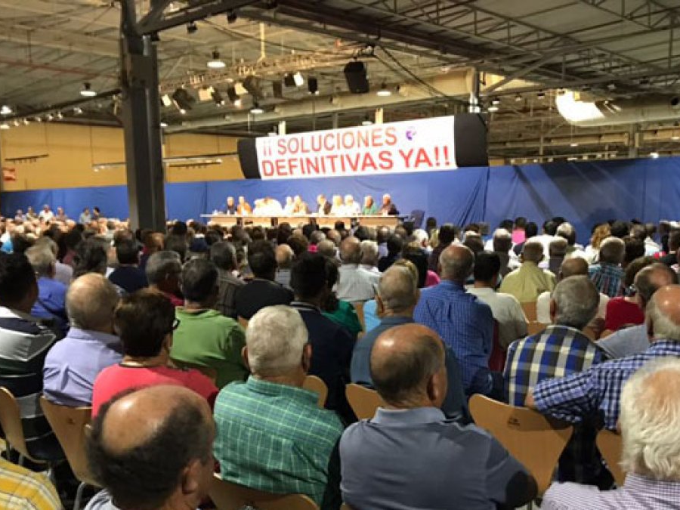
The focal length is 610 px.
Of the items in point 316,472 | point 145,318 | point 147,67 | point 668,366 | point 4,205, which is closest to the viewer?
point 668,366

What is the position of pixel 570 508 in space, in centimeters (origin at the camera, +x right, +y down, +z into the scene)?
(55, 61, 145)

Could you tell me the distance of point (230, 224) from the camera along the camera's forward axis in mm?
15705

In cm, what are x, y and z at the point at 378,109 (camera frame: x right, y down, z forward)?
(105, -390, 1638)

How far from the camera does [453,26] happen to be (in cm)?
1008

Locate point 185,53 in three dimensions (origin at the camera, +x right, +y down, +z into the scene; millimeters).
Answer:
(-3445, -4508, 13839)

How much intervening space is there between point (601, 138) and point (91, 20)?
1759 centimetres

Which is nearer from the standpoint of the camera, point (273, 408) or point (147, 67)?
point (273, 408)

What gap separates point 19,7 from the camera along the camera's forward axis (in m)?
10.7

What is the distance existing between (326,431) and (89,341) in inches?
53.8

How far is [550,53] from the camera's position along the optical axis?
421 inches

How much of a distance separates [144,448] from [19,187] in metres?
25.1

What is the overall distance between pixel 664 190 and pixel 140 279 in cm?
992

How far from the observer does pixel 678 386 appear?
138 cm

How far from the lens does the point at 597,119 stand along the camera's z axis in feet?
47.4

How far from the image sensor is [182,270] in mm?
3527

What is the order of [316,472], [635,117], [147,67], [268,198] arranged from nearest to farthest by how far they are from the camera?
[316,472] < [147,67] < [635,117] < [268,198]

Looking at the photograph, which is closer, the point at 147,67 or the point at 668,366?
the point at 668,366

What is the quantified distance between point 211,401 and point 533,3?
885 centimetres

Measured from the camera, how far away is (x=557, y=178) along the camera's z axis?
1243cm

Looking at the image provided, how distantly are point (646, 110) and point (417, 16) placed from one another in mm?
7405

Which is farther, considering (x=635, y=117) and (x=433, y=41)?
(x=635, y=117)

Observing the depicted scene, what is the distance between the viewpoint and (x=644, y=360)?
2.17 m
